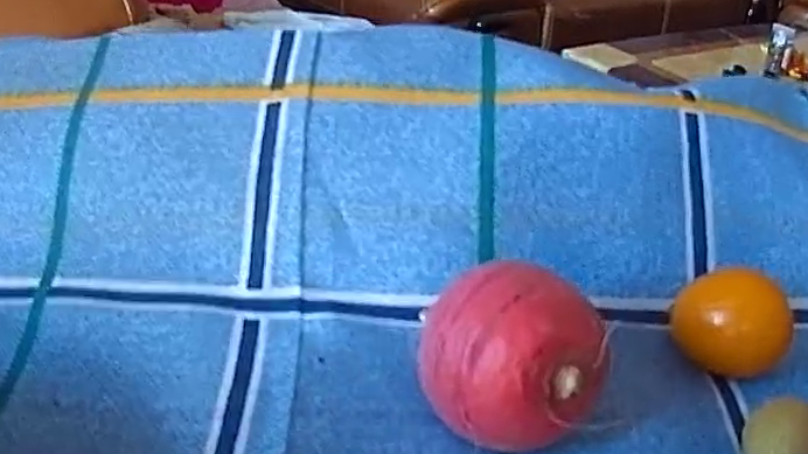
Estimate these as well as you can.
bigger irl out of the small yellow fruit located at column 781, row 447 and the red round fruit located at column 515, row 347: the red round fruit
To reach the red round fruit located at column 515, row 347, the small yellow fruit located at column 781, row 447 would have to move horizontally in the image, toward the left.
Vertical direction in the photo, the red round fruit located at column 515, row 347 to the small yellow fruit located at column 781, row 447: down.
